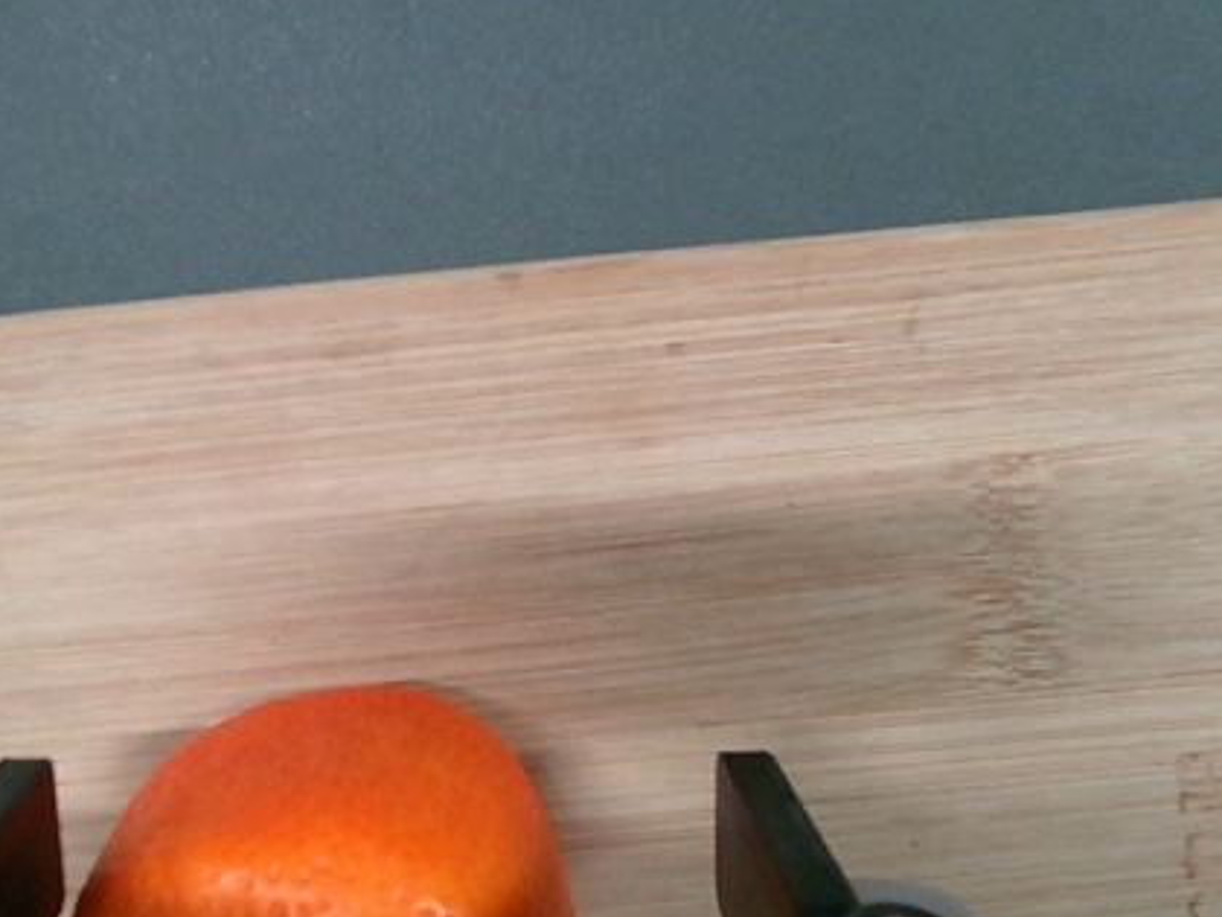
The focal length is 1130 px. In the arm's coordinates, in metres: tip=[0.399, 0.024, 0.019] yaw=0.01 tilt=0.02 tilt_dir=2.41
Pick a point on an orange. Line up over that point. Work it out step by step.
Orange: pixel (327, 898)
Spot straight below the gripper: (391, 828)
Error right in the image ≈ -0.004 m
Error up in the image ≈ 0.011 m, ignoring height (the point only appears below the landing spot because of the viewpoint)
Image right, in the arm's axes = (cos(yaw), sin(yaw)) = (cos(0.01), sin(0.01)) = (1.000, 0.010)
Image up, in the arm's axes = (-sin(yaw), cos(yaw)) = (-0.010, 1.000)
Move = error right * image right + error up * image up = -0.004 * (1.000, 0.010) + 0.011 * (-0.010, 1.000) = (-0.004, 0.011) m
New position = tip + move = (0.399, 0.024) + (-0.004, 0.011) = (0.395, 0.035) m
Distance to move = sqrt((-0.004)^2 + 0.011^2) = 0.012 m
Lined up to begin with (within 0.02 m)? 0.012 < 0.02, so yes
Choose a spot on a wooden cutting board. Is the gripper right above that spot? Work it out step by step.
Wooden cutting board: pixel (967, 519)
Spot straight below the gripper: (391, 828)
Error right in the image ≈ 0.087 m
Error up in the image ≈ 0.042 m
Image right, in the arm's axes = (cos(yaw), sin(yaw)) = (cos(0.01), sin(0.01)) = (1.000, 0.010)
Image up, in the arm's axes = (-sin(yaw), cos(yaw)) = (-0.010, 1.000)
Move = error right * image right + error up * image up = 0.087 * (1.000, 0.010) + 0.042 * (-0.010, 1.000) = (0.087, 0.043) m
New position = tip + move = (0.399, 0.024) + (0.087, 0.043) = (0.486, 0.067) m
Distance to move = sqrt(0.087^2 + 0.043^2) = 0.097 m
Lined up (within 0.02 m)? 0.097 >= 0.02, so no
